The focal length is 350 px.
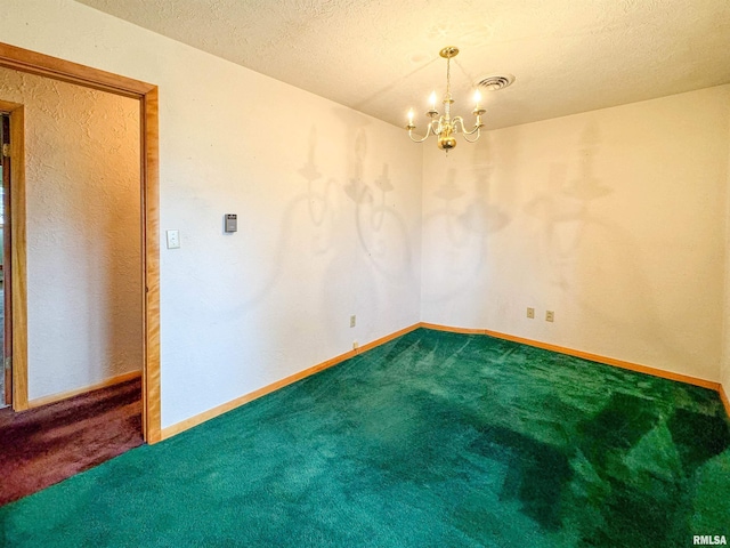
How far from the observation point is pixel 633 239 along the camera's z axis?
3.23 metres

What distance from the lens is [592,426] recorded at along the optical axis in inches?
90.7

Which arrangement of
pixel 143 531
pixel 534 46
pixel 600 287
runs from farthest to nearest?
pixel 600 287, pixel 534 46, pixel 143 531

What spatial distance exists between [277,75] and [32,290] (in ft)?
7.72

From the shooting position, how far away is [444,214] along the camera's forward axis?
4.37 meters

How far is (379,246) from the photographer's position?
3.81m

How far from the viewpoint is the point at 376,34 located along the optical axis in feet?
6.73

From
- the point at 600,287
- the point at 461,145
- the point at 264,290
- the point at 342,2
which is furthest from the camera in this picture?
the point at 461,145

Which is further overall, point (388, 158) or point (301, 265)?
point (388, 158)

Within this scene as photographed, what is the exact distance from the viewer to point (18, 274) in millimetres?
2436

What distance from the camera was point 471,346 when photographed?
386 cm

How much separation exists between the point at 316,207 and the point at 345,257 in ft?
1.92

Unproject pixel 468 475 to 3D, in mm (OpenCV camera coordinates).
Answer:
(541, 1056, 1836)

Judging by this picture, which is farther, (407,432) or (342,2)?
(407,432)

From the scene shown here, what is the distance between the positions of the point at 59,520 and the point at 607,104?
4.69 meters

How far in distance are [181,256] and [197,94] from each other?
105 centimetres

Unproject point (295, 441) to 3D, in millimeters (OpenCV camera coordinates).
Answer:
(-422, 1022, 2141)

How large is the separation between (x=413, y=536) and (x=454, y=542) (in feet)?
0.55

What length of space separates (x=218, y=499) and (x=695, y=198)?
406 cm

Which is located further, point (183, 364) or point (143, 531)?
point (183, 364)

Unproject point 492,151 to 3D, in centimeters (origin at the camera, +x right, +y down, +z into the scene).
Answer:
(147, -141, 404)

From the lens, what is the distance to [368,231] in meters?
3.65

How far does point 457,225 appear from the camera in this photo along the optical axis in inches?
169
